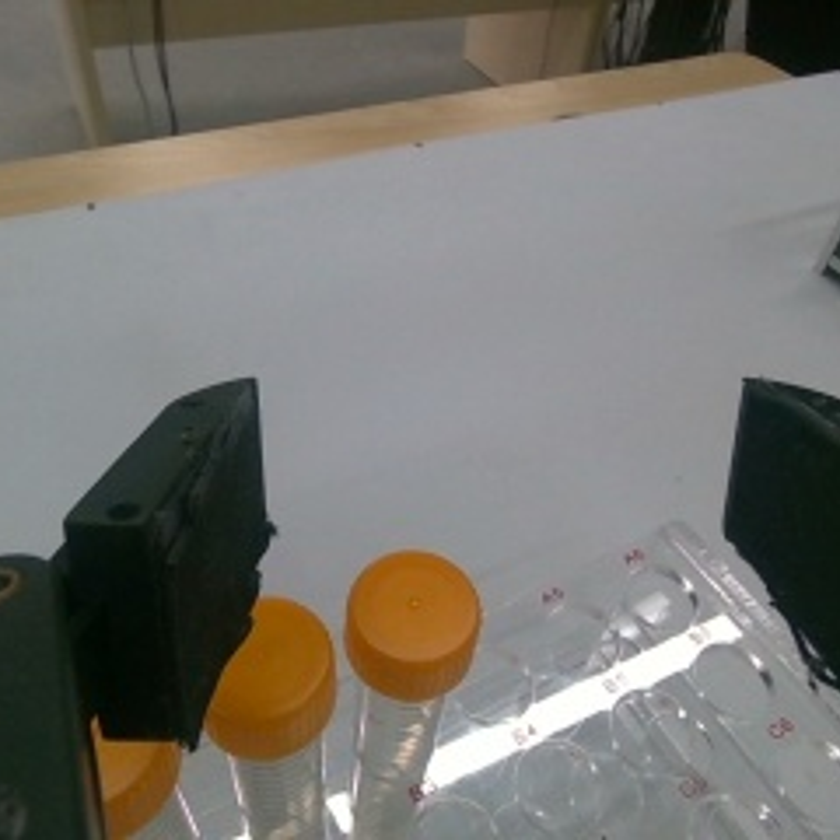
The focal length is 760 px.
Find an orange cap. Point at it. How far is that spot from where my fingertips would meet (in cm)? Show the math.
Where the fingertips would meet: at (487, 433), depth ≈ 11.2 cm
Orange cap: at (411, 631), depth ≈ 11.3 cm
Ahead = object depth − fingertip depth = 11.3 − 11.2 = 0.1 cm
Right of the fingertips ≈ -1.1 cm
Down from the fingertips ≈ 3.0 cm
Distance = √(ahead² + right² + down²) = √(0.1² + (-1.1)² + 3.0²) = 3.2 cm
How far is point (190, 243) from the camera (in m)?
0.389
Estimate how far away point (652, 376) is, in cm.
34.3
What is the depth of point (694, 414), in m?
0.328
